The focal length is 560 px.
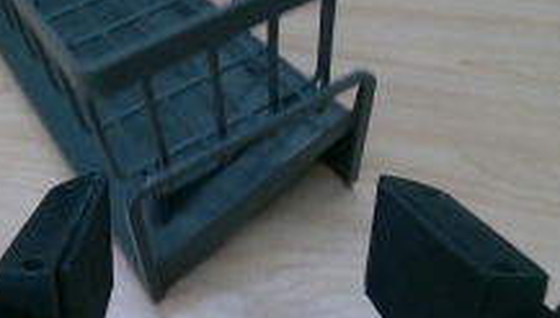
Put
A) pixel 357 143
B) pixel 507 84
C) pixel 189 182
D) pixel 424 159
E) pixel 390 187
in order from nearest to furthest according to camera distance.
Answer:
pixel 390 187 < pixel 189 182 < pixel 357 143 < pixel 424 159 < pixel 507 84

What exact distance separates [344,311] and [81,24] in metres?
0.170

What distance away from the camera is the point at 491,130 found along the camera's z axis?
0.827ft

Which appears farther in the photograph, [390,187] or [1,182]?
[1,182]

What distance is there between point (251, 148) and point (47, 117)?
10.2cm

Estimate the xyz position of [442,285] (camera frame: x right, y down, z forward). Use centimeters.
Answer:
(2.4, 1.9, 8.7)

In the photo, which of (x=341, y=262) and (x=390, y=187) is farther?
(x=341, y=262)

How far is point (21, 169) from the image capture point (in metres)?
0.241

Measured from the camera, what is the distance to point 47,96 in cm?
24.6

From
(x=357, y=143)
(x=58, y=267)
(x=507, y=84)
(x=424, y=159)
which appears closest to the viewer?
(x=58, y=267)

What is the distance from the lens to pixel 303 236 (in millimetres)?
215

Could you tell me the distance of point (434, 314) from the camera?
0.290 ft

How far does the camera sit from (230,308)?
0.637ft

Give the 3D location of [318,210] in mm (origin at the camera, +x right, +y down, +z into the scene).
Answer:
(14, 21, 223)

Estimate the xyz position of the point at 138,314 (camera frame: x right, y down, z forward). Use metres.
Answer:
(-0.051, 0.055, 0.192)

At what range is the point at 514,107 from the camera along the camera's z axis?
10.30 inches

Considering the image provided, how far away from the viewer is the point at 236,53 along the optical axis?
0.777ft

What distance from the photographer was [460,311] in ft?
0.268

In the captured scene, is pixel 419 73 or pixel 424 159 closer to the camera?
pixel 424 159

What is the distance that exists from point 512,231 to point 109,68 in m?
0.159

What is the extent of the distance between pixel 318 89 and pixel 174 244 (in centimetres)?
7.4

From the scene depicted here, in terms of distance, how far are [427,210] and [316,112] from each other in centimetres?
11.5

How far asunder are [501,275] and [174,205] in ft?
0.442
